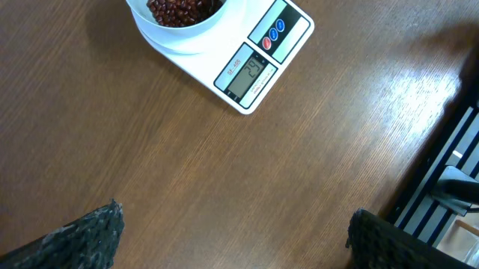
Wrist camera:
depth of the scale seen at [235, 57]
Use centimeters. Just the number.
30.7

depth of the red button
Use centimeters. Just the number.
31.0

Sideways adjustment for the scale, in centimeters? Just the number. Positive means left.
0.6

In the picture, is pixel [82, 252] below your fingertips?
yes

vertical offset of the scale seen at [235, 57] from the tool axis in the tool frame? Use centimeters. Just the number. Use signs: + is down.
-2.5

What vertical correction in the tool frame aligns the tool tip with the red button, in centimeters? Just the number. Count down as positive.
-4.3

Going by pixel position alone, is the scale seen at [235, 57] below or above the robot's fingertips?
above

